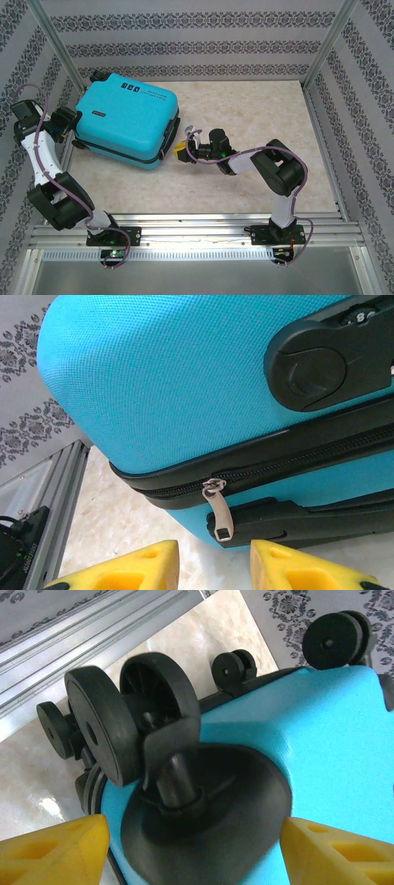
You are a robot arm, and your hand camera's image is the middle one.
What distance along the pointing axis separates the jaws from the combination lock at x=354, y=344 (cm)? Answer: 2.5
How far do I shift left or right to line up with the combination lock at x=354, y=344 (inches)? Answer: 1.8 right
